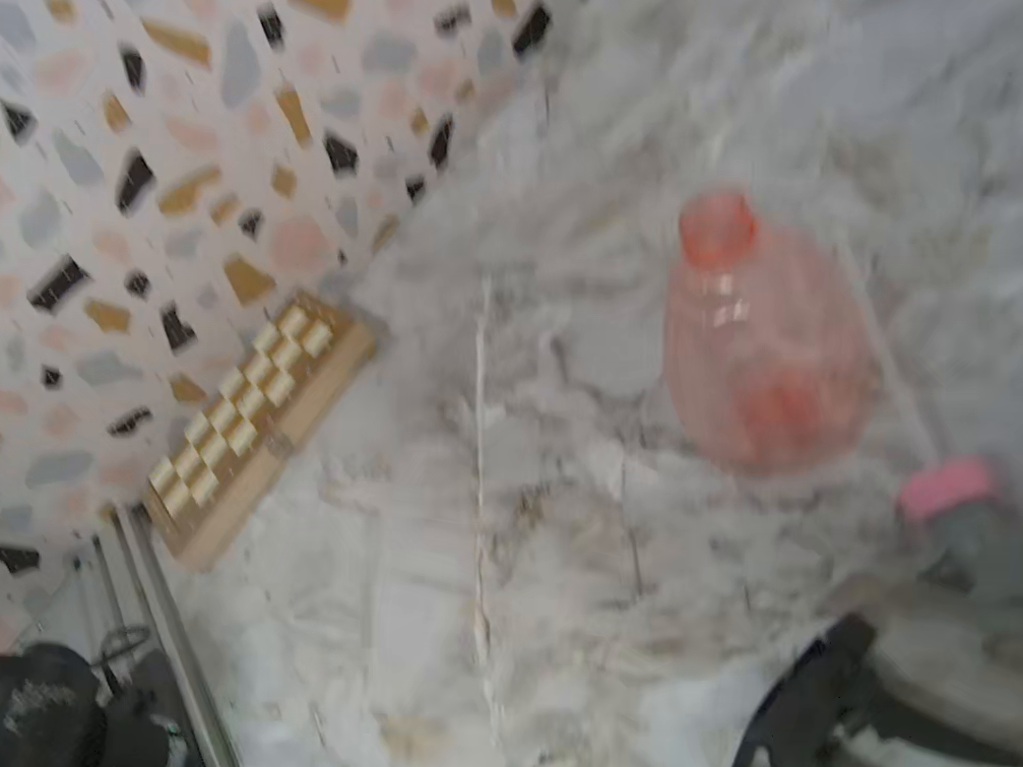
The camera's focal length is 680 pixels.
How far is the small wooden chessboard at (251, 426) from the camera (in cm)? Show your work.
Physical span ≈ 23.8 cm
Edge pixels: (166, 540), (340, 308)
Span in pixels = √((340 − 166)² + (540 − 308)²) = 290 px
Distance = focal length × physical span ÷ span in pixels = 680 × 23.8 ÷ 290 = 55.8 cm
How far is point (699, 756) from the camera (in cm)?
30.2
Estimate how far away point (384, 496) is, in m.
0.496
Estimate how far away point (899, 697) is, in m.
0.272
